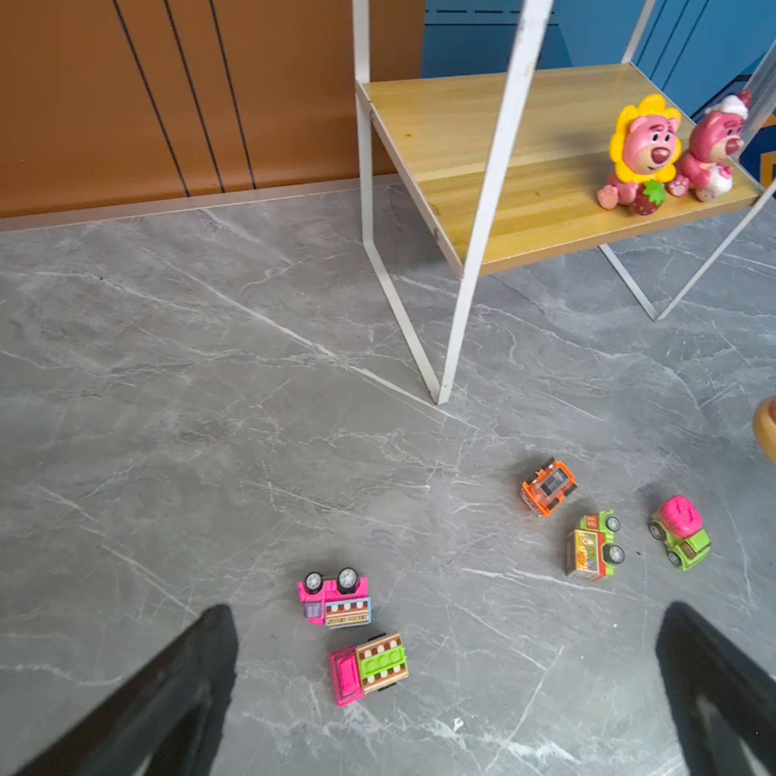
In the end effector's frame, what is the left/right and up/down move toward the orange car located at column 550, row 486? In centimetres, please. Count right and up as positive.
8.5, -14.3
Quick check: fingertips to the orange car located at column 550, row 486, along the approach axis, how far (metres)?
0.218
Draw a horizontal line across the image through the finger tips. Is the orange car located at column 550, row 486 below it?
no
